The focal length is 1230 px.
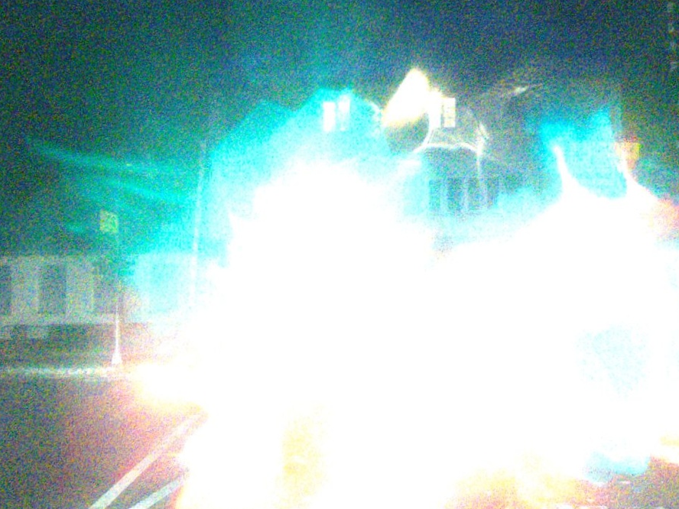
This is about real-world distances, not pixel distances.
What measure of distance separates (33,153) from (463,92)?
99.2 feet

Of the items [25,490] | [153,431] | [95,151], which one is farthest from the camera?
[95,151]

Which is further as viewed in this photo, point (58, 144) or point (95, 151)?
point (95, 151)

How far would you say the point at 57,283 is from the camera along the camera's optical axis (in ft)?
162

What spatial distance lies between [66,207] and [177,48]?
17923 mm

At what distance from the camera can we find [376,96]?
48806mm

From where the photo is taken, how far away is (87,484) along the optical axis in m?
11.4

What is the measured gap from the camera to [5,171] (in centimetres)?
6731

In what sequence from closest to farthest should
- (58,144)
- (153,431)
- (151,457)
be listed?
(151,457) < (153,431) < (58,144)

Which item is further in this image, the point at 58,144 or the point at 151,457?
the point at 58,144

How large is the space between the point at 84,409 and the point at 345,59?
17092 mm

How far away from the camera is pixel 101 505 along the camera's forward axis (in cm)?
1001

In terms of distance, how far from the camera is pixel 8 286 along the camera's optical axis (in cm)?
4974

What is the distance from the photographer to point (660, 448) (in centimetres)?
1302

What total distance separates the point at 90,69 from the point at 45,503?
217 ft

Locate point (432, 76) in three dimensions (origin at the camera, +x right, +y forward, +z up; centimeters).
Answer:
(363, 4848, 664)

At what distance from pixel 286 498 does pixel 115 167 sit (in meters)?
65.6

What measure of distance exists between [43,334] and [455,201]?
17020mm

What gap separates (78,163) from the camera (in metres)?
70.7

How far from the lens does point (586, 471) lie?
11.4 meters

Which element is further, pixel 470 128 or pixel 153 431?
pixel 470 128

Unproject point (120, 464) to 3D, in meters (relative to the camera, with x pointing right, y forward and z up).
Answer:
(-2.35, 13.21, -2.15)

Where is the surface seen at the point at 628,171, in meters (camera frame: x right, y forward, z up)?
(5.90, 25.18, 1.62)
